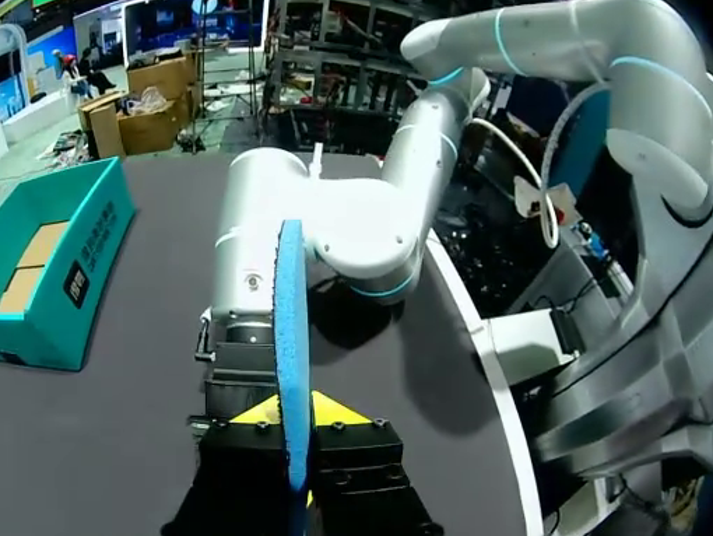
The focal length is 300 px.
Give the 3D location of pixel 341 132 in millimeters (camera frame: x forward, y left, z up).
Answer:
(2199, 88, 1085)

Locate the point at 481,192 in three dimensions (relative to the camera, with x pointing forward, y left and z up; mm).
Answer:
(2529, -1179, 701)

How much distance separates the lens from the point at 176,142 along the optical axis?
87.25 inches

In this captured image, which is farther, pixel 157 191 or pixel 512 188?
pixel 512 188

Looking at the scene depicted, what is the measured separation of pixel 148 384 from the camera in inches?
11.49

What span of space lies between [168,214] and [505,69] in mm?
652

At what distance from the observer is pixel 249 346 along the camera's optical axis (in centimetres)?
22.0

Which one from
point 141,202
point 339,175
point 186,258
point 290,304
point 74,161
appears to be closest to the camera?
point 290,304

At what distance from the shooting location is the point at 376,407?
353 millimetres

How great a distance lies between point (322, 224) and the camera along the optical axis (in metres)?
0.275

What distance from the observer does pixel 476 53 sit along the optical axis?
0.325 meters

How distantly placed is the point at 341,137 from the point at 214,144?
1133 millimetres

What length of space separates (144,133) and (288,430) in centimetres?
286.2

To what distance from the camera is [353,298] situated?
0.468 m

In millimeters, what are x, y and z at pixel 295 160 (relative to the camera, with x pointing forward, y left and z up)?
(308, 64, 120)

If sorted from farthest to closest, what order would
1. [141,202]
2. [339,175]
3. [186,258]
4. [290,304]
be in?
[339,175] > [141,202] > [186,258] > [290,304]

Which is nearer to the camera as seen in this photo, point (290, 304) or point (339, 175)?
point (290, 304)

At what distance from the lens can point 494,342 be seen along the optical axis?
0.758 meters

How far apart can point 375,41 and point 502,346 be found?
1943 millimetres

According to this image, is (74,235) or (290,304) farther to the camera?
(74,235)

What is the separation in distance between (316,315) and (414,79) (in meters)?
2.176

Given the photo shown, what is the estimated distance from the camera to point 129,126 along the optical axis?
70.70 inches
